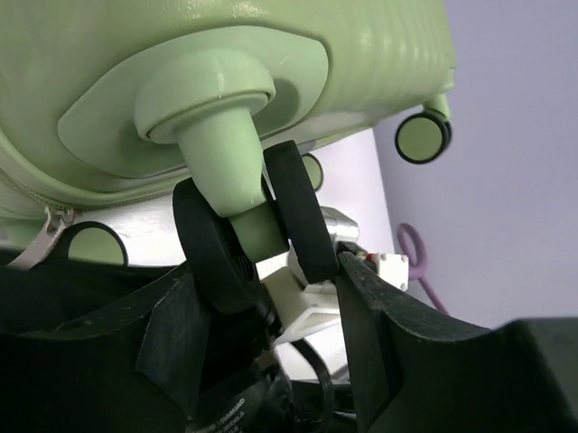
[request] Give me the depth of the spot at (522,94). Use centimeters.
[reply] 65.5 centimeters
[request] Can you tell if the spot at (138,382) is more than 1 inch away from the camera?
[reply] Yes
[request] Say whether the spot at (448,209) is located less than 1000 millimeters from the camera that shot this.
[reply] Yes
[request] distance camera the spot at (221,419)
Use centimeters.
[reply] 16.2 centimeters
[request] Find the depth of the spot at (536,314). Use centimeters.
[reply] 64.8 centimeters
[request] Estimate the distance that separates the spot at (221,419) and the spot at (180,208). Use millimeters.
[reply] 108 millimeters
